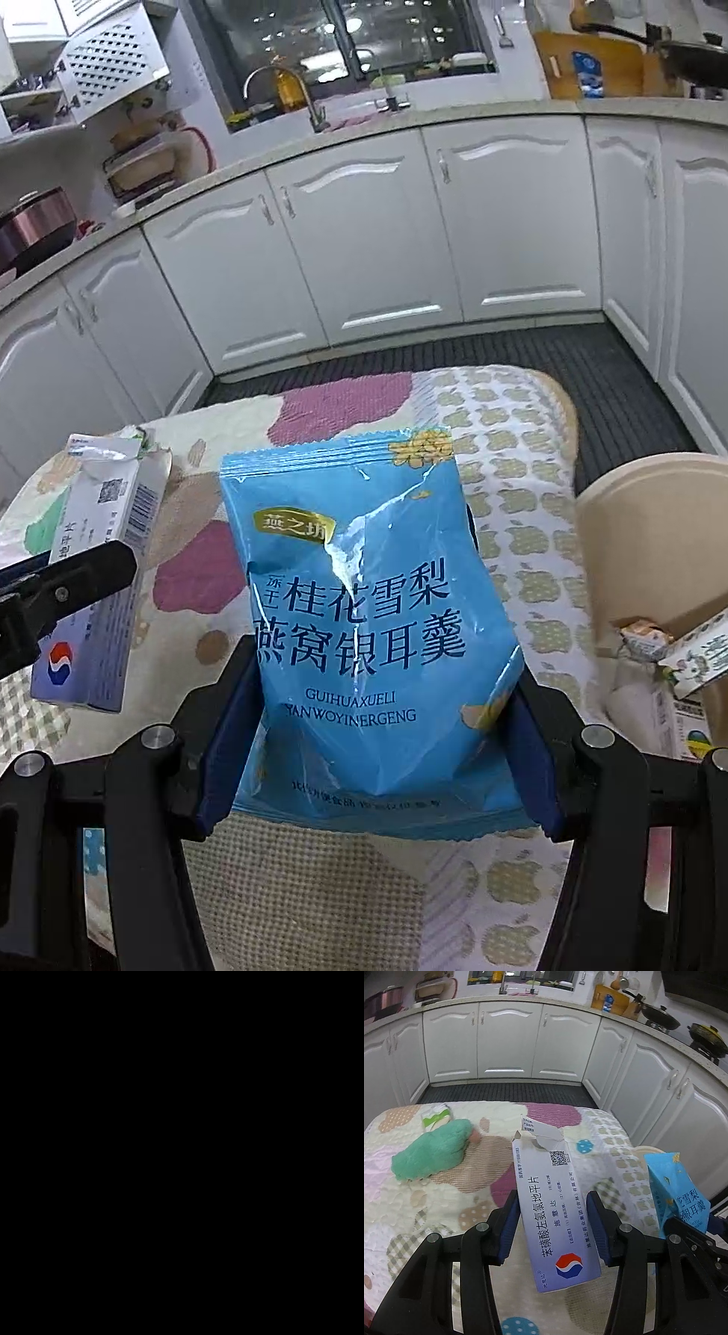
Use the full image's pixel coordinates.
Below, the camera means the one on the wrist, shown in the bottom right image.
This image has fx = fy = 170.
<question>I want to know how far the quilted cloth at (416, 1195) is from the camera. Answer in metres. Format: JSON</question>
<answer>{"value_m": 0.179}</answer>
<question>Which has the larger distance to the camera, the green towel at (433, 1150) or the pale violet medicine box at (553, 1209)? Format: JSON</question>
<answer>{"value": "green towel"}</answer>
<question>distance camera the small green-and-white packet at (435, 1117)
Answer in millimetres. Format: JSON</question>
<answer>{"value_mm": 249}</answer>
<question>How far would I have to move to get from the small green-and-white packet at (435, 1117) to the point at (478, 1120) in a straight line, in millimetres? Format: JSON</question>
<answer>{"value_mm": 81}</answer>
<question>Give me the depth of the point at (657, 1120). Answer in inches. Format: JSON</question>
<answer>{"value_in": 27.2}</answer>
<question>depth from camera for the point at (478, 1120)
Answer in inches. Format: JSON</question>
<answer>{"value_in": 11.2}</answer>
